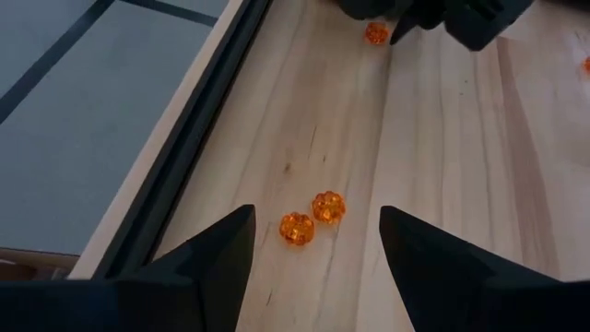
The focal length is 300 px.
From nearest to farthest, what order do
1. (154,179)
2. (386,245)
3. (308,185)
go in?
(386,245), (154,179), (308,185)

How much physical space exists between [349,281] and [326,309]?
0.075 ft

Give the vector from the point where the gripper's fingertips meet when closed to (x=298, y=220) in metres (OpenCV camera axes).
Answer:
(-0.009, 0.015, 0.089)

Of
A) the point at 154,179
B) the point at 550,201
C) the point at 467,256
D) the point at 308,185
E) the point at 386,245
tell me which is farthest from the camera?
the point at 550,201

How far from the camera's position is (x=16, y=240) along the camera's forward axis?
11.60 inches

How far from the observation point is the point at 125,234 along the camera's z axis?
173 millimetres

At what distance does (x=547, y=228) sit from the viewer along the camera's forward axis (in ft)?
0.75

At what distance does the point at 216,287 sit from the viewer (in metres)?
0.07

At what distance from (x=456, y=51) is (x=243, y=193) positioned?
27.0cm

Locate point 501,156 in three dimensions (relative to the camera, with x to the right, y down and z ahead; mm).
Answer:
(177, -11, 255)

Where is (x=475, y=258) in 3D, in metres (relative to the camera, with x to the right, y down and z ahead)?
(0.040, 0.020, 0.067)

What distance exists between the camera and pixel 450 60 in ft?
1.00

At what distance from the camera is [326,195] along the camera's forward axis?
20.9cm

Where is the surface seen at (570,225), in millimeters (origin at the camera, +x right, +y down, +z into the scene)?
(215, 44, 233)

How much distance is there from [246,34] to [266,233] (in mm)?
181

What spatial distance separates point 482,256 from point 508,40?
0.37 m

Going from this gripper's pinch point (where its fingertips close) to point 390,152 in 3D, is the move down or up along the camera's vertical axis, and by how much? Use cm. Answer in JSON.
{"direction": "up", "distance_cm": 3.2}

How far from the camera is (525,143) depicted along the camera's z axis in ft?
0.87

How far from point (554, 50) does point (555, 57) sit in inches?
0.47

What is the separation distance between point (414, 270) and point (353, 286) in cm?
11.8

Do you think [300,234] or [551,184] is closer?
[300,234]

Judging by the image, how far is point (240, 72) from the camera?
262mm

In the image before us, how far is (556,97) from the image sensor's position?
0.981 feet

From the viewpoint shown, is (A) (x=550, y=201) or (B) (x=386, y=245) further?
(A) (x=550, y=201)

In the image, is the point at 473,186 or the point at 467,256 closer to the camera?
the point at 467,256

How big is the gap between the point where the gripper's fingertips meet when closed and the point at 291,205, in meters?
0.10

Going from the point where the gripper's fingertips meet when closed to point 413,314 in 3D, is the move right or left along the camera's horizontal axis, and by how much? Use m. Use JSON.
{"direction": "right", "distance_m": 0.023}
